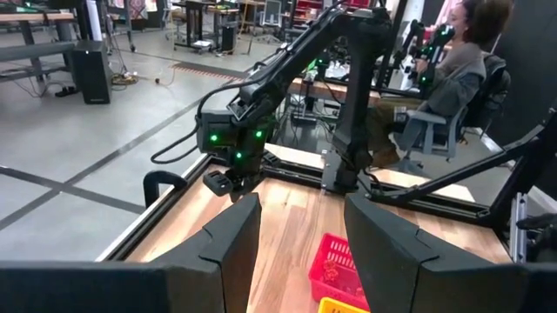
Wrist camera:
The point at [15, 26] has a depth from the camera of 10.5 ft.
The point at [124, 84] has a depth from the camera of 12.8 ft.
The point at [506, 220] has a depth from the camera of 2.1 ft.
The point at [419, 127] has a depth from the camera of 6.0 ft.
The point at [143, 29] has a depth from the camera of 20.6 ft.
The point at [303, 219] has a depth from the camera of 2.1 ft.
The z-distance from the camera to the point at [201, 90] is 13.4 ft.
